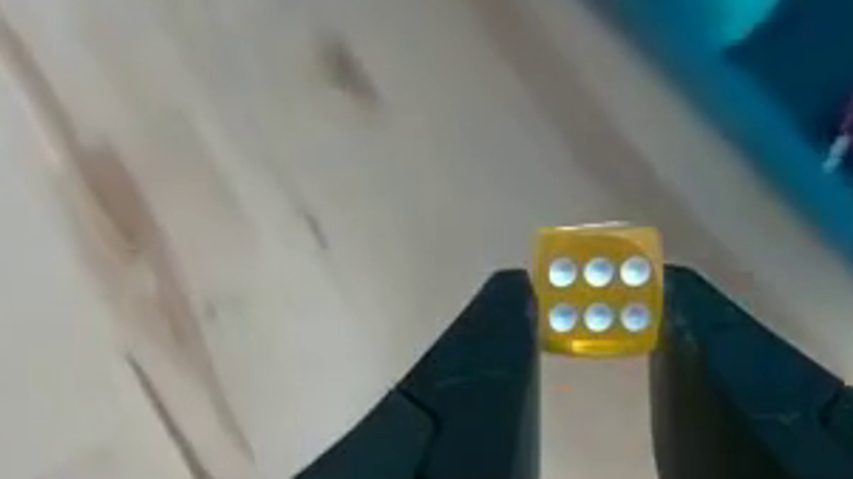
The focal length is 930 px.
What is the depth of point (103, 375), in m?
0.23
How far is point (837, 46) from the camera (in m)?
0.22
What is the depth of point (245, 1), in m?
0.24
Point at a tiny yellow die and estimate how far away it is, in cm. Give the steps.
Pixel: (599, 267)
Edge pixels: (597, 225), (597, 355)
Span in pixels = 355 - 225 = 130 px
Physical span ~ 1.5 cm
Distance = focal length * physical span / span in pixels = 930 * 1.5 / 130 = 10.7 cm
